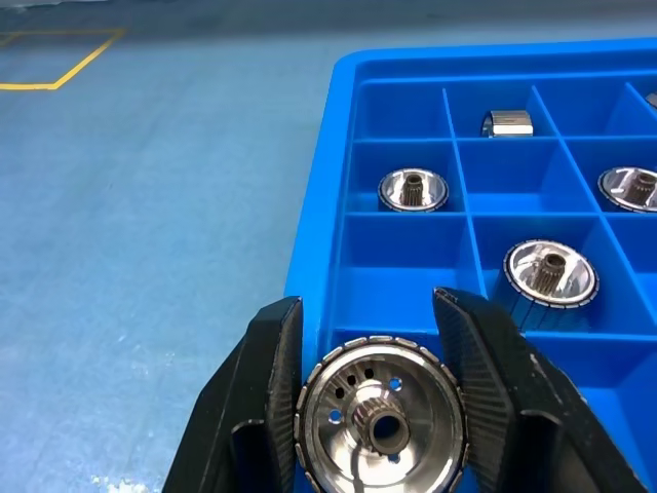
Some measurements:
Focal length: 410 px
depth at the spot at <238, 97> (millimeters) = 351
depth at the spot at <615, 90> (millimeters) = 223
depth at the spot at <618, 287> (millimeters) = 151
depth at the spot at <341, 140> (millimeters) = 187
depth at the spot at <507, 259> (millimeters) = 166
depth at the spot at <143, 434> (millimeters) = 163
